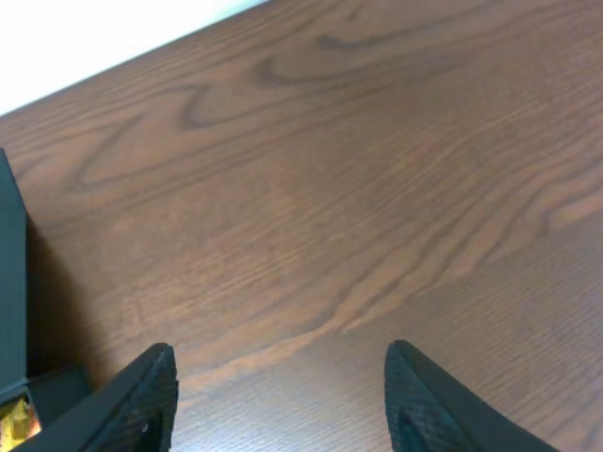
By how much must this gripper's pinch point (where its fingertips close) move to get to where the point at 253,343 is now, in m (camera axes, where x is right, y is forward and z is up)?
(-0.040, 0.287, -0.076)

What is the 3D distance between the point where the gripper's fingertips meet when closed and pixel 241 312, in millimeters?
300

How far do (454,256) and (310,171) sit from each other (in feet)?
0.530

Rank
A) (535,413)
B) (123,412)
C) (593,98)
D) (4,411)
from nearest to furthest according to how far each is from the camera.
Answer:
(123,412), (4,411), (535,413), (593,98)

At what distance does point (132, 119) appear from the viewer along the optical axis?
417 mm

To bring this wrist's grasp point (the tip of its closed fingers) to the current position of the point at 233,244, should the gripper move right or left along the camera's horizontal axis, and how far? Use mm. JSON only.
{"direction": "left", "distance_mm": 61}

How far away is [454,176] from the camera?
416mm

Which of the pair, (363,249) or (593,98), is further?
(593,98)

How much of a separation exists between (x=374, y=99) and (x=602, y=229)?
0.833 feet

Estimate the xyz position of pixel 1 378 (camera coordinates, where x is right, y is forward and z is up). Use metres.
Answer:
(-0.227, 0.292, -0.116)

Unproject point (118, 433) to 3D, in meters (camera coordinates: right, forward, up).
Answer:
(-0.028, 0.061, -0.032)

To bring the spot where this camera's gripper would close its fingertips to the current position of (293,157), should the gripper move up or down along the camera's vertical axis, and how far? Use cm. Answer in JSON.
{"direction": "up", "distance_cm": 10.4}

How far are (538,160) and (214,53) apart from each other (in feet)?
1.156

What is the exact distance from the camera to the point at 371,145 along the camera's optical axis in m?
0.420

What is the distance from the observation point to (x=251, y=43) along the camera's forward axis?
0.436m

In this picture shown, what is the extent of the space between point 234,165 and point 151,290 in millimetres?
149

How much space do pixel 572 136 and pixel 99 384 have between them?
525 mm

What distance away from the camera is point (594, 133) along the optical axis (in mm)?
428

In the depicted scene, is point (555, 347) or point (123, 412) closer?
point (123, 412)

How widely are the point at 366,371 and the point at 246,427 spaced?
12.1cm

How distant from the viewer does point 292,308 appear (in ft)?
1.276

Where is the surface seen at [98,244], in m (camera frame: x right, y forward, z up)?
(-0.203, 0.394, -0.018)

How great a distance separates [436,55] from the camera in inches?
17.29

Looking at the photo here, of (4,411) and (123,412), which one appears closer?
(123,412)

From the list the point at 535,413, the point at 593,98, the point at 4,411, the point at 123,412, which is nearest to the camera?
the point at 123,412

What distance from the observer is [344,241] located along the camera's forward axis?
401mm

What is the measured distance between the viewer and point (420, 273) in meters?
0.398
